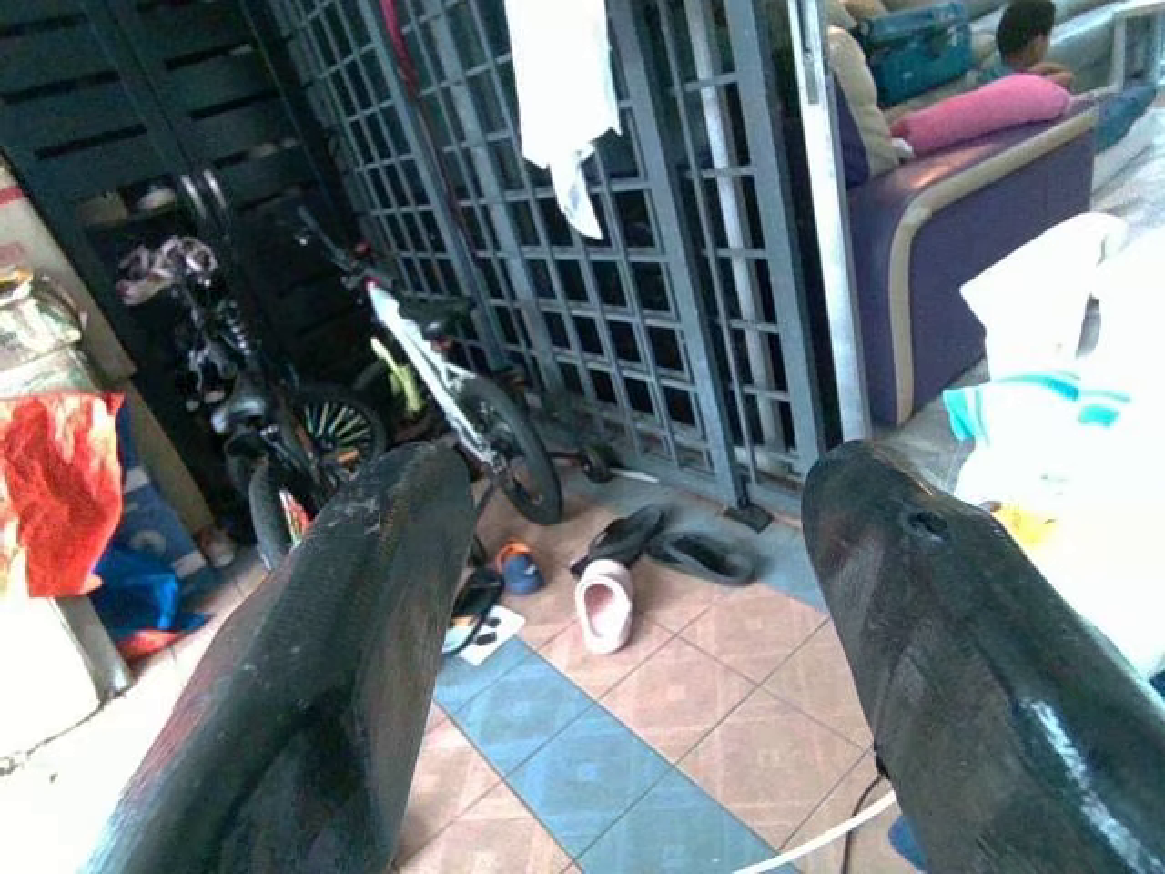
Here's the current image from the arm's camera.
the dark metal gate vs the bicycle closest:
The dark metal gate
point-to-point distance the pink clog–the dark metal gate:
2 feet
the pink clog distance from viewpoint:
4 feet
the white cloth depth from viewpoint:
4 feet
